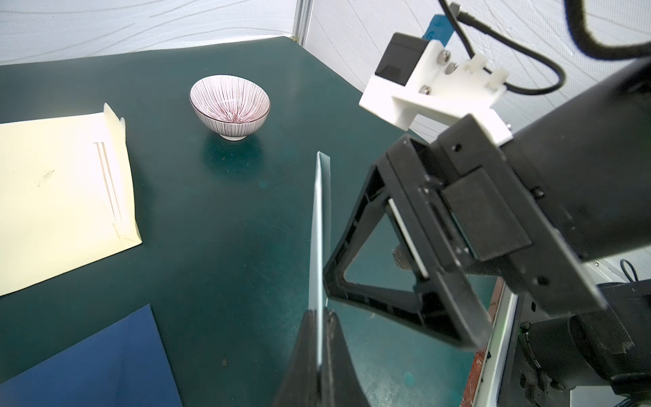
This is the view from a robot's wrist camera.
Provide the 3D position vector of the envelope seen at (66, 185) in the camera's frame, axes x forward, y right, z down, in inches. (10.2, -11.4, -0.4)
